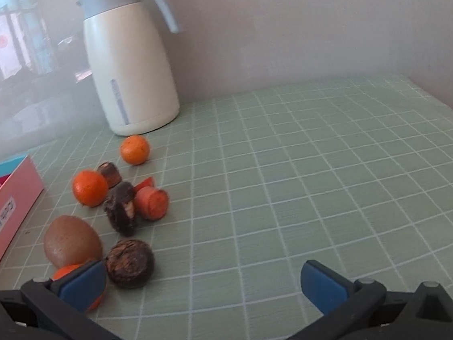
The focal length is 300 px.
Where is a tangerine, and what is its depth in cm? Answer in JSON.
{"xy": [89, 186], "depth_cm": 31.4}
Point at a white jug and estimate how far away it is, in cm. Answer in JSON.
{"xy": [125, 49], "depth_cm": 40.8}
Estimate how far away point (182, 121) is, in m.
0.48
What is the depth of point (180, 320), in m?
0.19
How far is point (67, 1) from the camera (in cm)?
45.7
